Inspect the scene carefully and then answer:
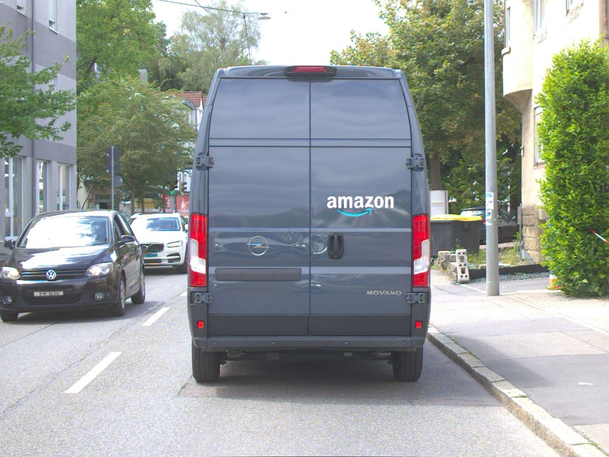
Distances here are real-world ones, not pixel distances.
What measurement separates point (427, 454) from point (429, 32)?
31.6 meters

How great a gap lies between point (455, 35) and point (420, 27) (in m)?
1.10

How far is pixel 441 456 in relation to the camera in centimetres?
832

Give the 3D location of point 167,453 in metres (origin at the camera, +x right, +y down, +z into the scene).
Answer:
(-0.88, 1.43, 8.40)

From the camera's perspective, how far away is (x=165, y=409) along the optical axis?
33.4 ft

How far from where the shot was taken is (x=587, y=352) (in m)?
12.8

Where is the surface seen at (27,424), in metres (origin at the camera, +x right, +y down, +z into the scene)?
(-1.99, 1.40, 9.38)

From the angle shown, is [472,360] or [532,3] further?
[532,3]

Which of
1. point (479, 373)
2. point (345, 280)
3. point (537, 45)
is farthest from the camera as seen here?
point (537, 45)

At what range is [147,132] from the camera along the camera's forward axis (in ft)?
208

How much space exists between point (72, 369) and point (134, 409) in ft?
8.91

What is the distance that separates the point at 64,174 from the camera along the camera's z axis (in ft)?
145

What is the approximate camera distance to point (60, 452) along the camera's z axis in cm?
834

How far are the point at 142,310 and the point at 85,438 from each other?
11205mm

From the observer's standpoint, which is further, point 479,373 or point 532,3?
point 532,3

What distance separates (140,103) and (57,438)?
5643 centimetres

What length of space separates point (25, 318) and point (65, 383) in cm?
729

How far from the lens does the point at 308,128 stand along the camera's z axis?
10.5 m

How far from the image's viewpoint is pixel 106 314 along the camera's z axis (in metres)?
19.7

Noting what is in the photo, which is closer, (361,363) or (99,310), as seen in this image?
(361,363)

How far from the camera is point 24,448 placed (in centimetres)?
853

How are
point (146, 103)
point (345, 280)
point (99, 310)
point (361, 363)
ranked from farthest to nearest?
point (146, 103)
point (99, 310)
point (361, 363)
point (345, 280)

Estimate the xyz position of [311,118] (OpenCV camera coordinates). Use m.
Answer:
(0.05, -0.88, 10.52)
